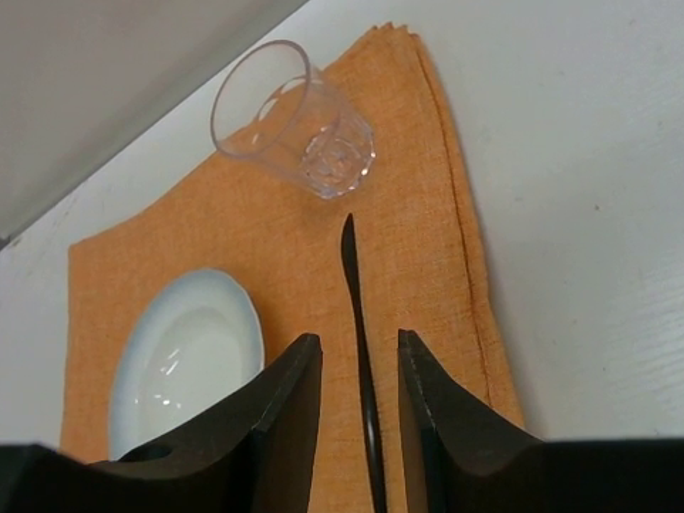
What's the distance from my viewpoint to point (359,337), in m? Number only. 0.350
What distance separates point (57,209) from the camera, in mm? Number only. 769
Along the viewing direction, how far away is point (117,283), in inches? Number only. 22.7
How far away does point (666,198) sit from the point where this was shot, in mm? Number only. 273
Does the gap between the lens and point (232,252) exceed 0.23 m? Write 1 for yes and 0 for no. 1
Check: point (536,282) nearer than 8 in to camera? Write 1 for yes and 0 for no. 0
